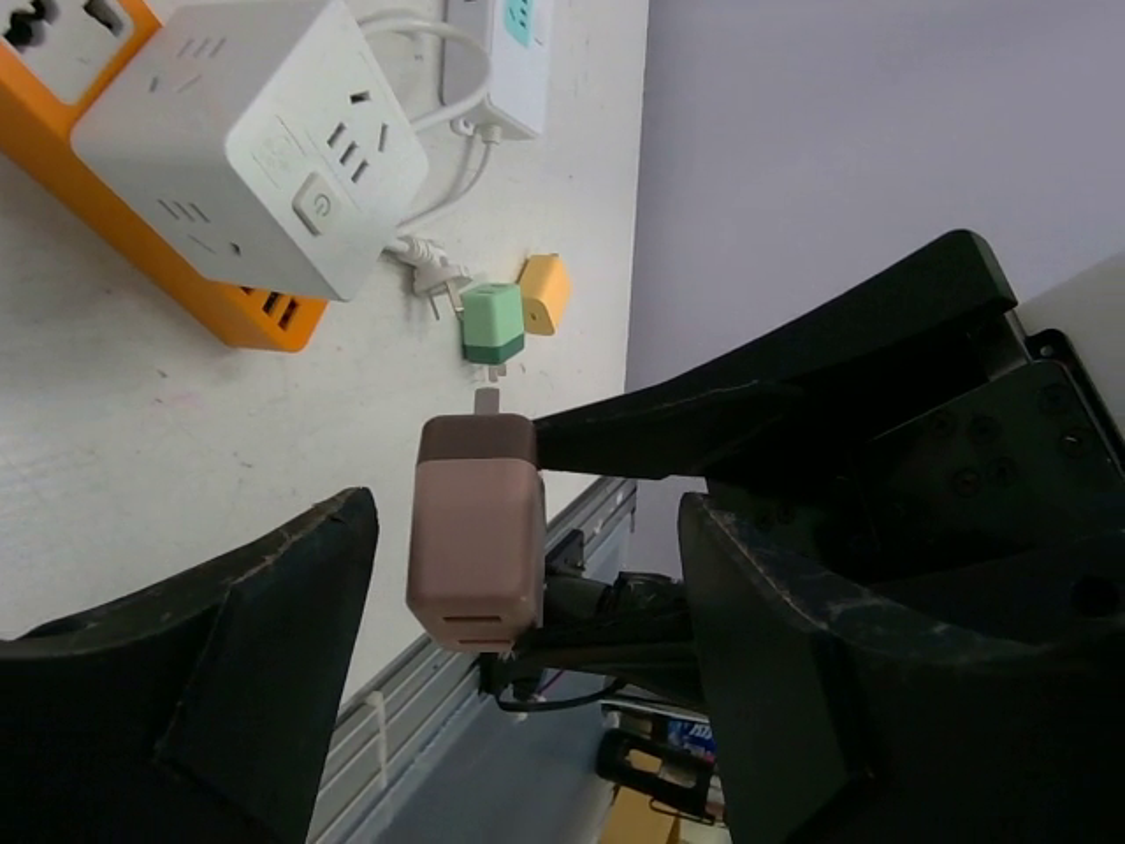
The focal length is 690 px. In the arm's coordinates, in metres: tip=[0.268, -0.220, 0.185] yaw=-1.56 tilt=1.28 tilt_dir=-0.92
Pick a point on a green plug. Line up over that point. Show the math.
Green plug: at (489, 317)
Spot straight below the gripper: (524, 506)
Gap right in the picture ≈ 0.260 m (as if seen from straight overhead; perspective puts the point's pixel left of the landing spot)
Gap up in the picture ≈ 0.006 m
Picture right, in the arm's axes = (cos(yaw), sin(yaw)) = (cos(-1.56), sin(-1.56)) = (0.011, -1.000)
Picture up, in the arm's axes = (-sin(yaw), cos(yaw)) = (1.000, 0.011)
Move = gap right × picture right + gap up × picture up = 0.260 × (0.011, -1.000) + 0.006 × (1.000, 0.011) = (0.009, -0.260) m
Goal = tip + move = (0.268, -0.220) + (0.009, -0.260) = (0.277, -0.480) m
Length of the move = √(0.009² + (-0.260)²) = 0.260 m
Lined up to begin with (within 0.02 m)? 0.260 ≥ 0.02, so no
